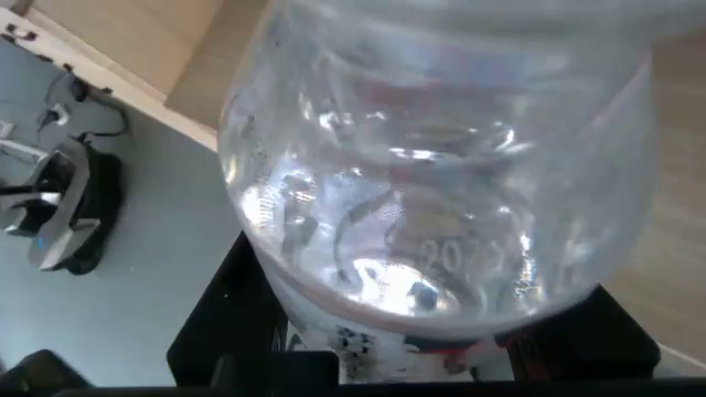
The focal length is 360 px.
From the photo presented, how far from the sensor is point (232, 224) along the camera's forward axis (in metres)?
1.501

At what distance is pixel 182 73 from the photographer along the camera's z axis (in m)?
0.754

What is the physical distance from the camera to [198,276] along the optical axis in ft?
4.830

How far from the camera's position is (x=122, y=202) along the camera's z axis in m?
1.828

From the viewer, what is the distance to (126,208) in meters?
1.803

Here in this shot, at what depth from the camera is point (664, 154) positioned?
401 mm
